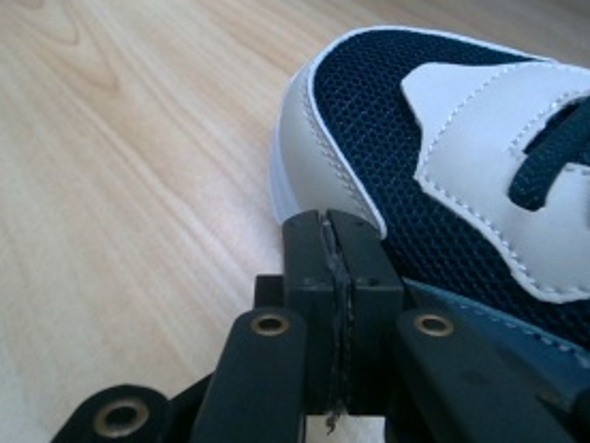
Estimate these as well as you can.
Query: How far back from the lens is the surface at column 229, row 105 in centimetres? Number only.
Result: 17.6
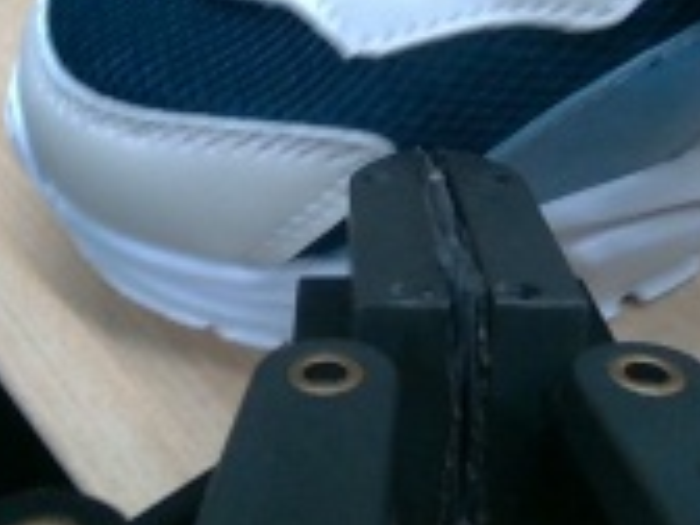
Query: How far back from the lens is the surface at column 235, row 206 in centimetres? Number only.
Result: 11.9
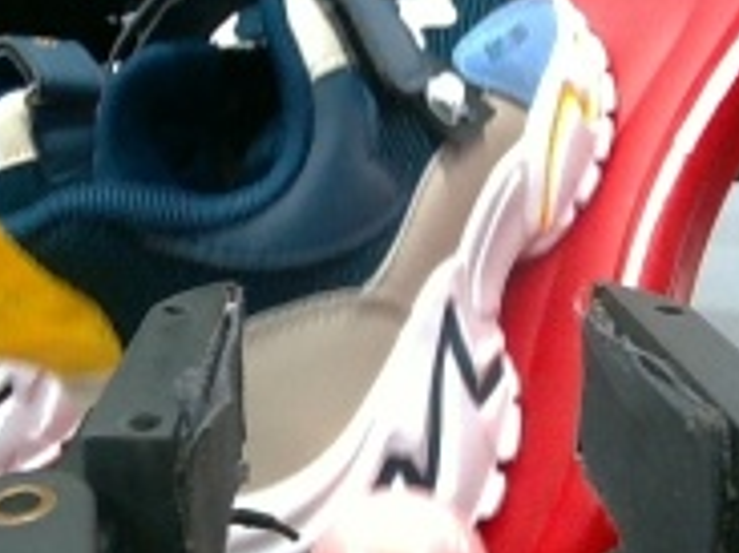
Query: How far back from the lens is the surface at column 385, row 94 in centimetres? Number only.
Result: 19.2
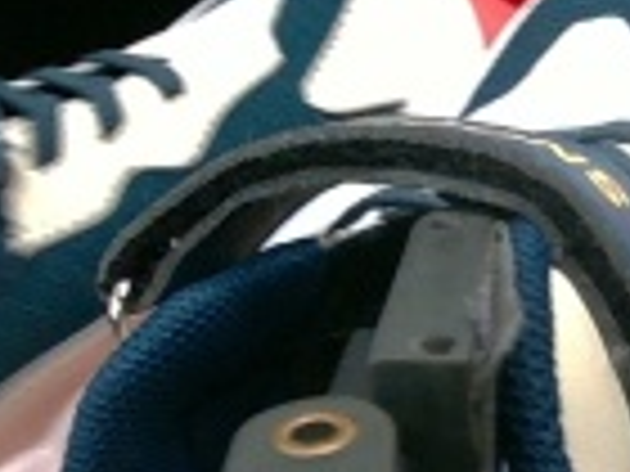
Query: How far back from the lens is the surface at column 11, row 29 in centimetres? Number only.
Result: 121.9
